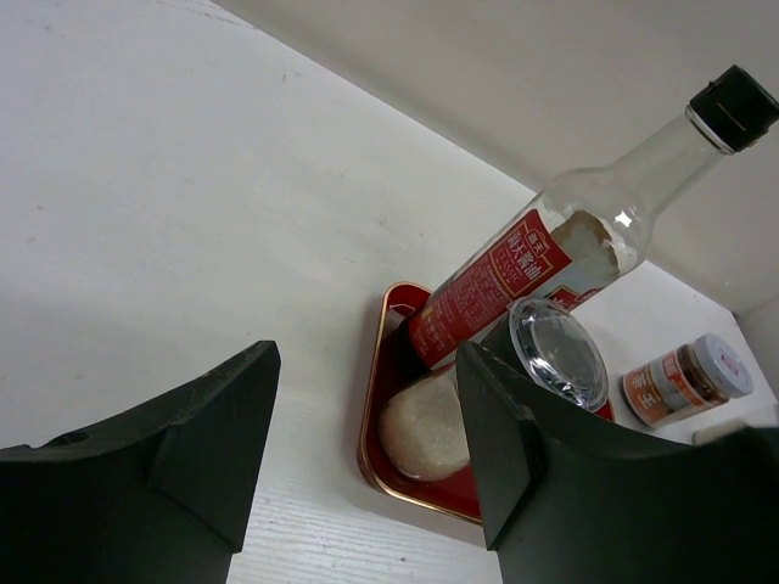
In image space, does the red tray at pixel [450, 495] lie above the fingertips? No.
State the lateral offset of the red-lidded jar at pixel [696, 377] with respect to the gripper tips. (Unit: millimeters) right: 289
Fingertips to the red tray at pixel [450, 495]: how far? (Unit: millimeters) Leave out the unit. 200
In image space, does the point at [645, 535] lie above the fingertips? No.
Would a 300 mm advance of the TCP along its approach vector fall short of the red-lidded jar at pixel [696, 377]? No.
